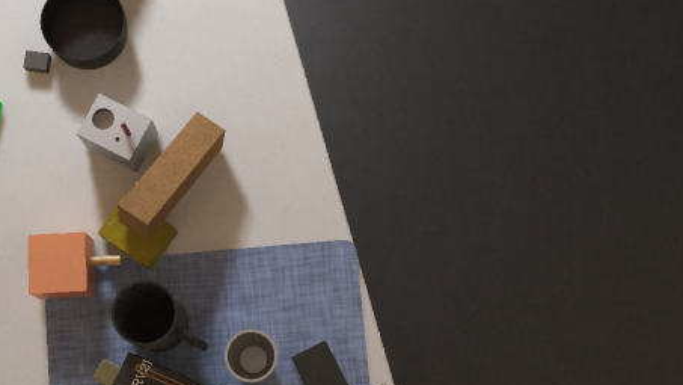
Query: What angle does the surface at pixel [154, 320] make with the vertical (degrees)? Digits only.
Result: 90
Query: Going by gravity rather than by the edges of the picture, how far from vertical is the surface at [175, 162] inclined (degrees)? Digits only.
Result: 74
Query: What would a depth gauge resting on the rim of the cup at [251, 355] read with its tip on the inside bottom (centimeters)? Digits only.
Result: 8
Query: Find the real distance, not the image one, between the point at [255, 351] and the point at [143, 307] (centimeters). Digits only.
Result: 14
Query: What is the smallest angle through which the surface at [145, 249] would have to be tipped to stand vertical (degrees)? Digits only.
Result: 89
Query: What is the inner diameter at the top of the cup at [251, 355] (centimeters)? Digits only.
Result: 5
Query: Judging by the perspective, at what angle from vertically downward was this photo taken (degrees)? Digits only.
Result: 14
